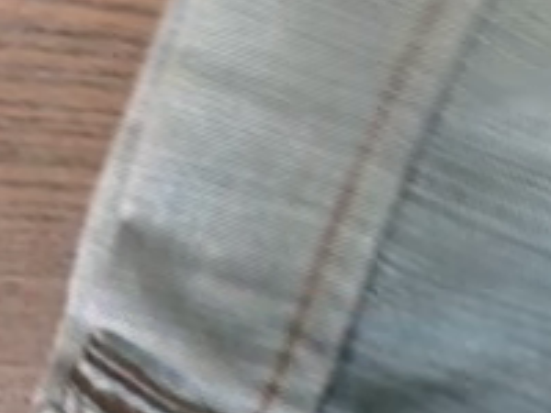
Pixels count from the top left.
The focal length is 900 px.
- Quick one: depth of pixel (326, 83) (centimeters)? Leave out the unit.
= 11.8
- Depth reading at pixel (365, 92) (centimeters)? Leave out the unit.
= 11.7
- Tell me how far into the scene pixel (1, 4) sits, measured from the camera. In centimeters, please. Leave out the unit.
= 12.1
- What's the distance to pixel (188, 114) from the camera position (centimeters)? Leave out the unit.
= 12.2
- Say the depth of pixel (117, 378). In centimeters, please. Leave out the unit.
= 13.6
- What's the depth of pixel (329, 199) in this frame (centimeters)? Leave out the unit.
= 12.3
